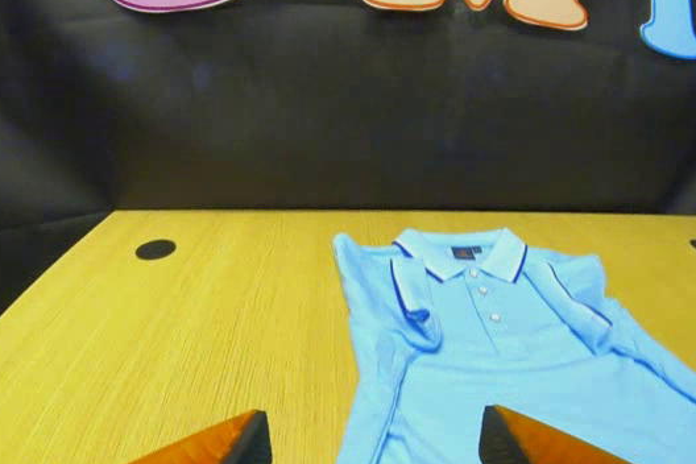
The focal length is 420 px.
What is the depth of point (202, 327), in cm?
33.9
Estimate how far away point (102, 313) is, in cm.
33.8
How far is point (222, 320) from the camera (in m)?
0.352
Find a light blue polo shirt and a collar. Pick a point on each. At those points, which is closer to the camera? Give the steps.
Light blue polo shirt: at (489, 324), depth ≈ 37.3 cm
Collar: at (425, 245), depth ≈ 51.0 cm
Comparison: 37.3 < 51.0
Closer: light blue polo shirt
